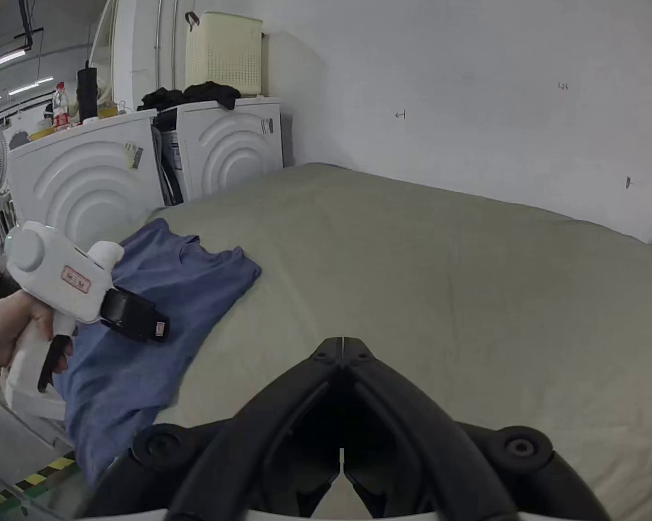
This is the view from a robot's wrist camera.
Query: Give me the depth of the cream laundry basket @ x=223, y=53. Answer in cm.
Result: Estimated at 92.8 cm.
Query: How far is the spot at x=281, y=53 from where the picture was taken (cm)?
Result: 109.5 cm, roughly.
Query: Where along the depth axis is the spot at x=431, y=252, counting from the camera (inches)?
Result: I'd say 18.6 in.
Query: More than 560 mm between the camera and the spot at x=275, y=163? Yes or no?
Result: Yes
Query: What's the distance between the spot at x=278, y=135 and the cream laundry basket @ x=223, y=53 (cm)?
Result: approx 52.2 cm
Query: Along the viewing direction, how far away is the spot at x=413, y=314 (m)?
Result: The camera is 0.338 m from the spot at x=413, y=314.
